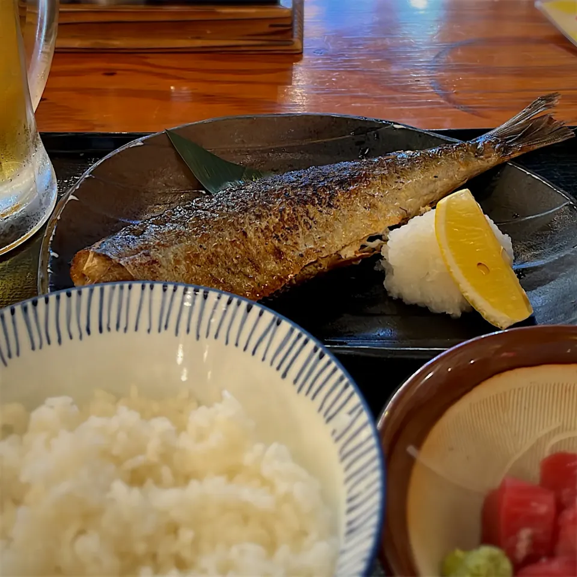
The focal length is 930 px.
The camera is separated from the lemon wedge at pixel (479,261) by 40 centimetres.
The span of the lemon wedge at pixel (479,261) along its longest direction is 6 centimetres.
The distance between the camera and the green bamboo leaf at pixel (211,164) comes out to 47 centimetres.
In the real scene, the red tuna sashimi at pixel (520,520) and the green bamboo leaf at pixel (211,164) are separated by 25 centimetres, point to point.
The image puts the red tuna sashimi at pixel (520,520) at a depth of 29 centimetres.
